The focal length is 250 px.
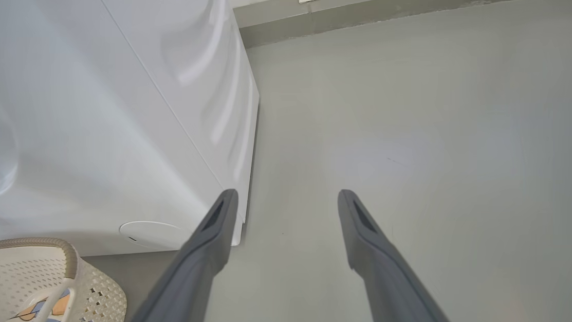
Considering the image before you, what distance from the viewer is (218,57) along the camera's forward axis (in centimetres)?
36.7

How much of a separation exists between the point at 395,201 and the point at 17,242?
552 millimetres

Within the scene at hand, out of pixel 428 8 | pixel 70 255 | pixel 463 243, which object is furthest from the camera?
pixel 428 8

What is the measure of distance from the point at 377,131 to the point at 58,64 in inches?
18.01

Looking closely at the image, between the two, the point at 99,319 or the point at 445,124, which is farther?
the point at 445,124

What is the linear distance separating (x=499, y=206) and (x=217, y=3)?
1.679ft

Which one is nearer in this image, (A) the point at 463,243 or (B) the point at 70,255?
(B) the point at 70,255

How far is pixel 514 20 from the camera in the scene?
0.605 m

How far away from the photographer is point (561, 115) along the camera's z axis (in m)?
0.413

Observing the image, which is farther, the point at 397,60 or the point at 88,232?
the point at 397,60

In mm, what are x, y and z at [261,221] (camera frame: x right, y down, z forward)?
(-40, 101, 418)

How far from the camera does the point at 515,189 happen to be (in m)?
0.359

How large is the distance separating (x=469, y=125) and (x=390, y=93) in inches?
6.28

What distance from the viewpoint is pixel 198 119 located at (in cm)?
28.8

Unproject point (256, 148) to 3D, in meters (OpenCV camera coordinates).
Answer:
(-0.061, -0.026, 0.525)

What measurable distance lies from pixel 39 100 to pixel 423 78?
619 millimetres

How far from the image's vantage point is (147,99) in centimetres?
20.6

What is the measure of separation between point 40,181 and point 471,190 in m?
0.542

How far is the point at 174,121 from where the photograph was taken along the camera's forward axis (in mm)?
242

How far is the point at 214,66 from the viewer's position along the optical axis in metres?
0.347

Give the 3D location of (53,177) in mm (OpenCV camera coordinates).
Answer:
(-235, 17, 242)

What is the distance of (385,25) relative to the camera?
2.351 ft

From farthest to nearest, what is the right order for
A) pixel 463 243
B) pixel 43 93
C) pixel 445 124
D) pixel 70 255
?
pixel 445 124, pixel 463 243, pixel 70 255, pixel 43 93
